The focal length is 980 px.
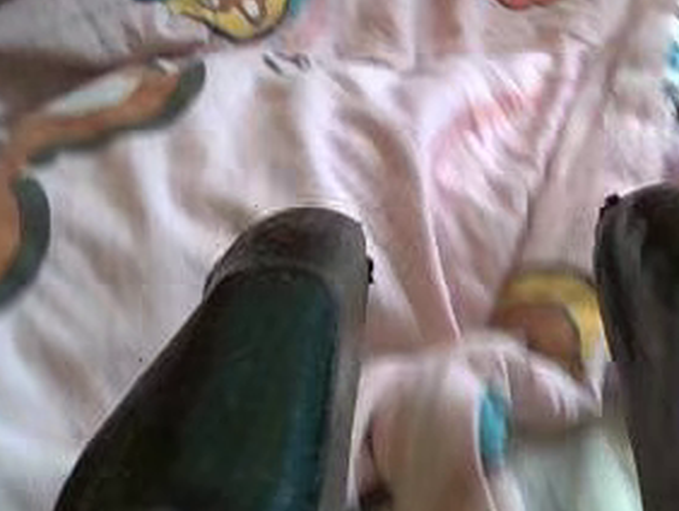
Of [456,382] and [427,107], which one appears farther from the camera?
[427,107]

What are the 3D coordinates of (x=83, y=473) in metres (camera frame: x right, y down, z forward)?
(-0.018, 0.015, 0.070)

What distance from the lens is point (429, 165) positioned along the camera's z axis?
14.63 inches

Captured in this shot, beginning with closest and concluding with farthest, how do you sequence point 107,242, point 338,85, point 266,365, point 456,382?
point 266,365 → point 456,382 → point 107,242 → point 338,85

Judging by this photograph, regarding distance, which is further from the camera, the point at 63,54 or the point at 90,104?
the point at 63,54

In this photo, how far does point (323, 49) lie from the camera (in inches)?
20.20

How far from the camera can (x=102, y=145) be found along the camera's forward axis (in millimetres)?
372

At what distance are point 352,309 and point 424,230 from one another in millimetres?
273

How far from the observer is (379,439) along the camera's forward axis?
0.30 metres

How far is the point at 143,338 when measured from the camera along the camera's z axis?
333 mm

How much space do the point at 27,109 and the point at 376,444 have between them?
0.26m

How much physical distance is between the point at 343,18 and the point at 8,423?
1.000 feet

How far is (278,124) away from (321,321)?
1.039 ft

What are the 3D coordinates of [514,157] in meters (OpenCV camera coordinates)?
(0.070, -0.039, 0.385)

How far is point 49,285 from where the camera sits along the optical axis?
13.15 inches

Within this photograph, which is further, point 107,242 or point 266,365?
point 107,242

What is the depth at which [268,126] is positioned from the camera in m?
0.38

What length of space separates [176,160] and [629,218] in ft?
0.96

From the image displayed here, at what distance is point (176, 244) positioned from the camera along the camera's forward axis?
347mm

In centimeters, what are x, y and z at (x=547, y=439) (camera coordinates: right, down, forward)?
(7.7, 6.9, 35.5)

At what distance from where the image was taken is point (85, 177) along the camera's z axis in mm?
361

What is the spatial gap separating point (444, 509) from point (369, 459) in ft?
0.10

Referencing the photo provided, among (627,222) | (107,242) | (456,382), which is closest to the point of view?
(627,222)
